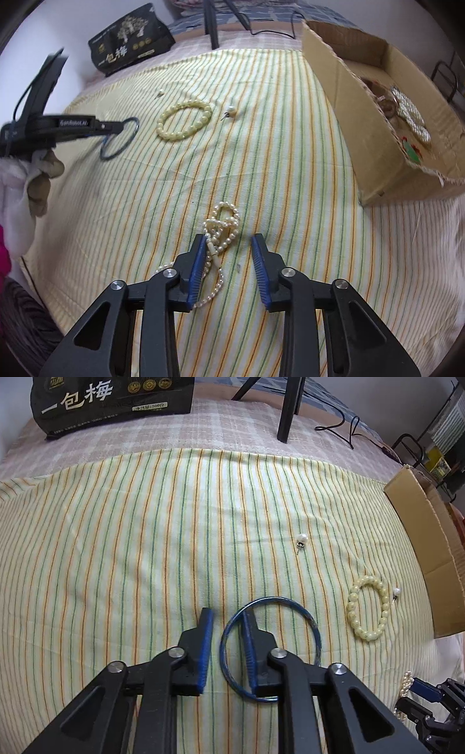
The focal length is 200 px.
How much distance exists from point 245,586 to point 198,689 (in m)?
0.075

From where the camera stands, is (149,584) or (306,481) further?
(306,481)

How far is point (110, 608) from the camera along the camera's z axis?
0.103 meters

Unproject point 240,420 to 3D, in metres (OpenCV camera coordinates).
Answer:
(0.012, -0.195, 0.214)

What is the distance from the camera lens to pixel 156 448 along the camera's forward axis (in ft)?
0.530

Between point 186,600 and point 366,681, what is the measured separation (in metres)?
0.160

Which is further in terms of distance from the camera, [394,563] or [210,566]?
[394,563]

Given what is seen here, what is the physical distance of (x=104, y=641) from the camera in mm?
94

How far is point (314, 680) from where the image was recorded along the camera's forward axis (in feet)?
0.219

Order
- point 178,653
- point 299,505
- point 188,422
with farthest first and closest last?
1. point 188,422
2. point 299,505
3. point 178,653

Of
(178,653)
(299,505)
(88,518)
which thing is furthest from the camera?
(299,505)

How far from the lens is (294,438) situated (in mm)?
223

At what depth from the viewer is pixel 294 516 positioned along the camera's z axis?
6.23 inches

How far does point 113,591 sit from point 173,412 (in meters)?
0.240

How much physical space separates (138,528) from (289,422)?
0.769 feet

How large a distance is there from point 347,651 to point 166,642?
0.426 feet

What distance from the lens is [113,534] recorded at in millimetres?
120

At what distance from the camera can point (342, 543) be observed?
0.524 ft

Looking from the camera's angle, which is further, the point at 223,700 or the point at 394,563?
the point at 394,563

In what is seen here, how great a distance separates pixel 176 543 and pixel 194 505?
3.4 cm

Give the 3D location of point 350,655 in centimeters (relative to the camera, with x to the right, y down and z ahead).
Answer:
(9.2, 6.9, 12.3)

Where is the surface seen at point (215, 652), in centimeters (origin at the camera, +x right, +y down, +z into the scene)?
(-1.0, 5.1, 10.9)

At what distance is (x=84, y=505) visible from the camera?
0.122m
